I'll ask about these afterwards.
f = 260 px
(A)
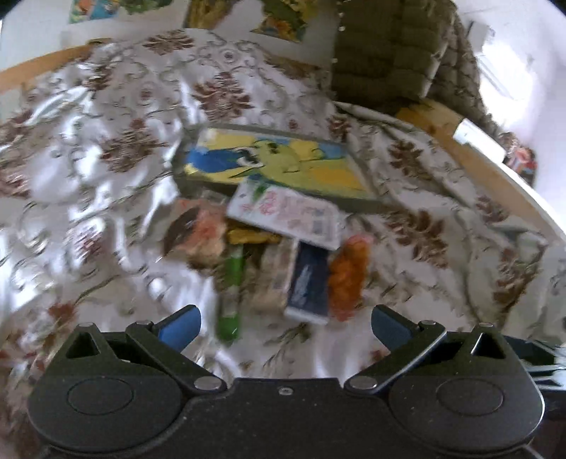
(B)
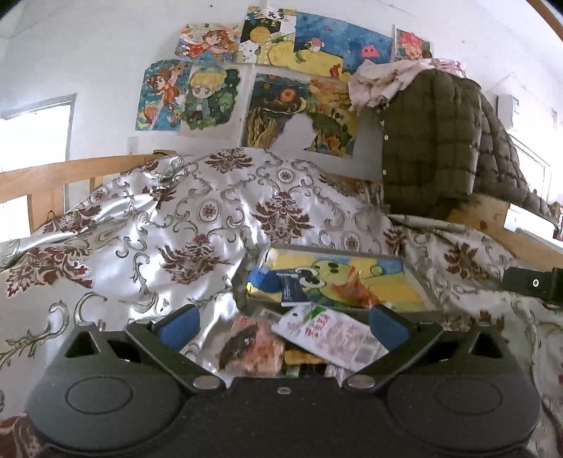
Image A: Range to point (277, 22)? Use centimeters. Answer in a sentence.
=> Along the camera's viewing axis, point (277, 22) is 84.4 cm out.
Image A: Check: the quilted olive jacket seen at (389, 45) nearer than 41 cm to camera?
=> Nope.
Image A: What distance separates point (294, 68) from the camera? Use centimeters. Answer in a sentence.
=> Relative to the camera, point (294, 68) sits at a depth of 92.7 cm.
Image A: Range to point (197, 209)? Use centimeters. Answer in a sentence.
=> Point (197, 209) lies at roughly 32.6 cm from the camera.
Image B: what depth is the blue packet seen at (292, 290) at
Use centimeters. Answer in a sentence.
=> The blue packet seen at (292, 290) appears at a camera distance of 44.6 cm.
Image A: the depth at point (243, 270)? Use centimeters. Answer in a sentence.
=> The depth of point (243, 270) is 32.0 cm.
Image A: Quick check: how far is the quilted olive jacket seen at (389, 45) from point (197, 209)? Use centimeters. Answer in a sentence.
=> The actual distance between the quilted olive jacket seen at (389, 45) and point (197, 209) is close to 81.7 cm.
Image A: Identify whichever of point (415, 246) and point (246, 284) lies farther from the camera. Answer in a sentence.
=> Of point (415, 246) and point (246, 284), the camera is farther from point (415, 246).
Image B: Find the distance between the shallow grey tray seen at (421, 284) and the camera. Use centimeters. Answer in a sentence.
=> Measured from the camera, the shallow grey tray seen at (421, 284) is 51.4 cm away.
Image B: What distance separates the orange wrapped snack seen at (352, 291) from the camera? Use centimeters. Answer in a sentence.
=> The camera's distance to the orange wrapped snack seen at (352, 291) comes out to 47.0 cm.
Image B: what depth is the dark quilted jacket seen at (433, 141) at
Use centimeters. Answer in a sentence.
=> Seen from the camera, the dark quilted jacket seen at (433, 141) lies at a depth of 75.4 cm.
